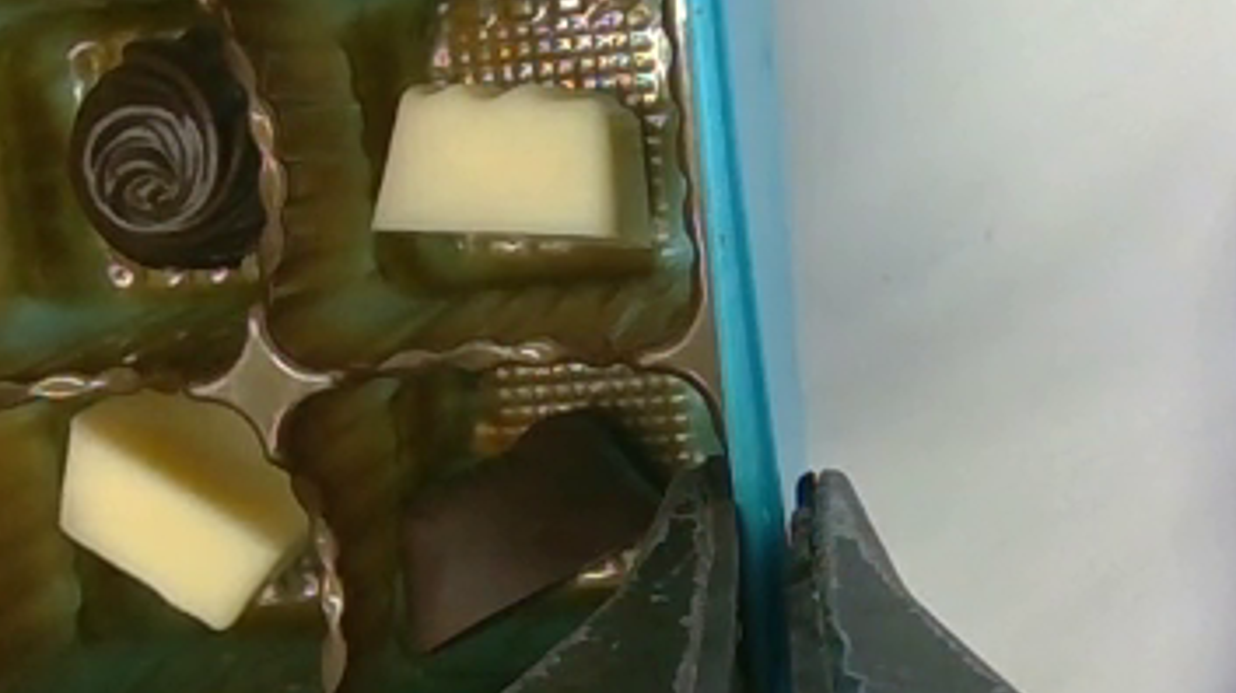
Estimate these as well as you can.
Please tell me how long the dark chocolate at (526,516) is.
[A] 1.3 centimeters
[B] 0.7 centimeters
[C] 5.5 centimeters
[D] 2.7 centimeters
D
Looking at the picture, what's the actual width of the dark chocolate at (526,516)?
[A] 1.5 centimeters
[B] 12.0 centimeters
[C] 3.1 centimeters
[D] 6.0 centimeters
A
